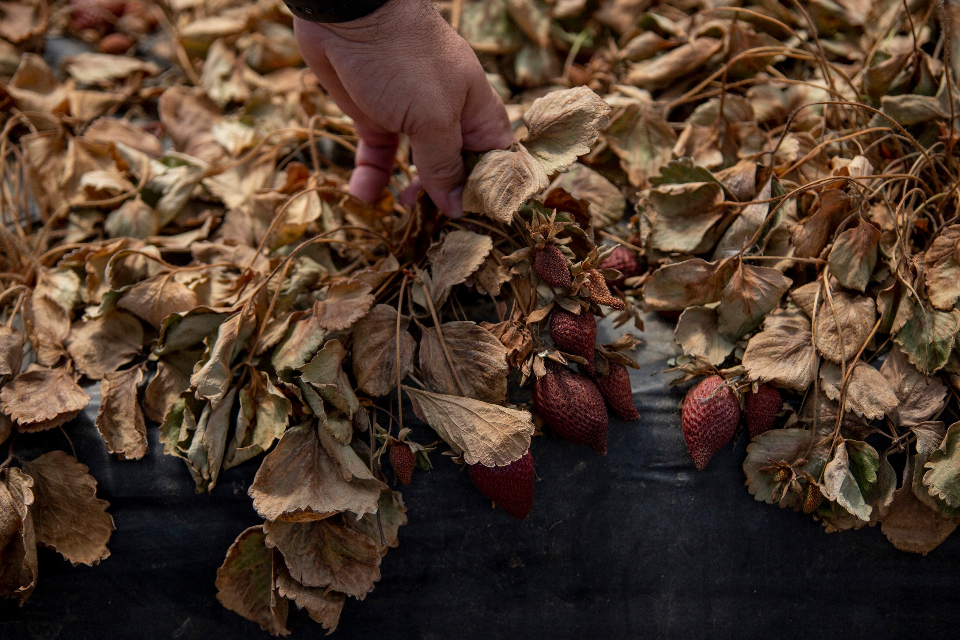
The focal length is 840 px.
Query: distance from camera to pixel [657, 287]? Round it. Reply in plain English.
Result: The camera sees pixel [657, 287] at a depth of 37 centimeters.
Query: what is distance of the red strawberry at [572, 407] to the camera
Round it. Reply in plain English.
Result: The z-distance from the camera to the red strawberry at [572, 407] is 33 centimeters.
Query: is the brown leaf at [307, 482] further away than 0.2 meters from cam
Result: yes
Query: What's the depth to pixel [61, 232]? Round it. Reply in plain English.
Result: The estimated depth of pixel [61, 232] from the camera is 43 centimeters.
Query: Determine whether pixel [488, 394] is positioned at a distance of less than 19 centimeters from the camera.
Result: no
